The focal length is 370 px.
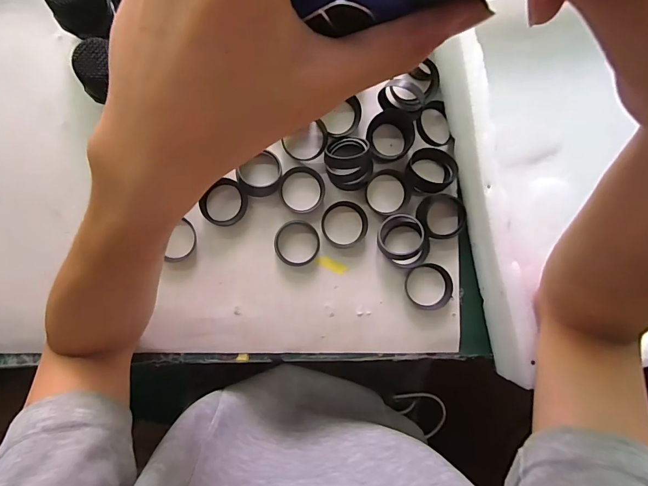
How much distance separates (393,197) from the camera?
1.223ft

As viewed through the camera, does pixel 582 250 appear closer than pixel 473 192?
Yes

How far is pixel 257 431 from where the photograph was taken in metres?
0.38

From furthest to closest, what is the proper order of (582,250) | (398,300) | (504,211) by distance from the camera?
(398,300) → (504,211) → (582,250)

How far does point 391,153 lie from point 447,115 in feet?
0.21

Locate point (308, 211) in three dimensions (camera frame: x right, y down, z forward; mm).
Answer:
(-15, -31, 361)

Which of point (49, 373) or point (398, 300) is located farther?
point (398, 300)

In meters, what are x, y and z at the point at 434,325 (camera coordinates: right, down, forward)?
(0.107, 0.080, 0.372)

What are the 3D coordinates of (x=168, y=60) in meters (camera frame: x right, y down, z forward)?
(-0.047, -0.055, 0.109)

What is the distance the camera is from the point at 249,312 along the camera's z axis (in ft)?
1.16

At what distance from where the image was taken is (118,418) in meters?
0.25

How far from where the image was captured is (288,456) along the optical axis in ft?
1.24

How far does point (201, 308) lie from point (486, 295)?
27.2 cm

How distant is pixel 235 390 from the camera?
1.229ft

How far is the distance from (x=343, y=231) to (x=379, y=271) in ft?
0.17

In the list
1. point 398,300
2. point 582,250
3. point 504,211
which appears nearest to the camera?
point 582,250

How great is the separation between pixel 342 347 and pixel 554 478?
179mm

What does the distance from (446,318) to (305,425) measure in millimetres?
195

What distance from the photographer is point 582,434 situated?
10.29 inches

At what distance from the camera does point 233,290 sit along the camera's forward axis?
353mm

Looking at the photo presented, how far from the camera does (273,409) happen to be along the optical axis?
1.332ft

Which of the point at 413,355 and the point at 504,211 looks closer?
the point at 504,211

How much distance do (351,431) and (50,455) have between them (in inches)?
10.64
